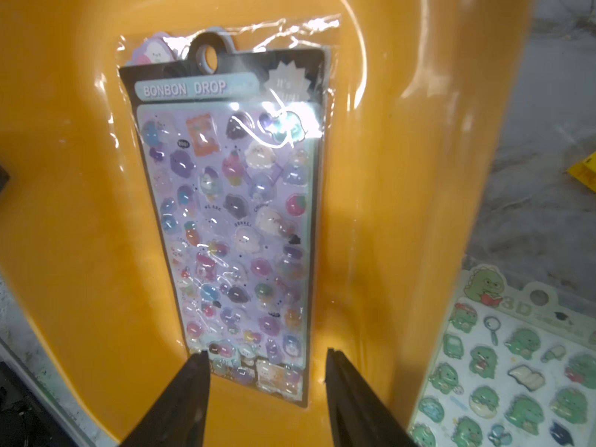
1. What is the fingertip distance to the purple sticker sheet near [232, 233] (cm)? A rough figure will do. Tell me briefly.
The gap is 6 centimeters.
